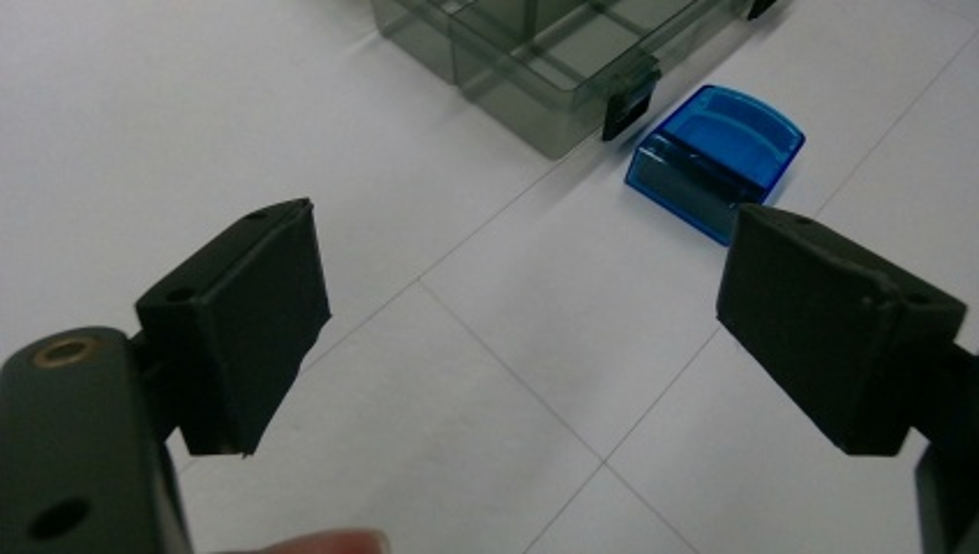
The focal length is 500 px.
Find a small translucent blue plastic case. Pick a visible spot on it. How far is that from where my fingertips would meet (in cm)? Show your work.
Where the fingertips would meet: pixel (511, 255), depth ≈ 10.8 cm
Small translucent blue plastic case: pixel (712, 160), depth ≈ 19.2 cm
Ahead = object depth - fingertip depth = 19.2 - 10.8 = 8.4 cm
Right of the fingertips ≈ 8.1 cm
Down from the fingertips ≈ -4.0 cm
Straight-line distance = √(ahead² + right² + down²) = √(8.4² + 8.1² + (-4.0)²) = 12.3 cm
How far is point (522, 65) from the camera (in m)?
0.189
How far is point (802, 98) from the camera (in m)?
0.236
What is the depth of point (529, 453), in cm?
16.4
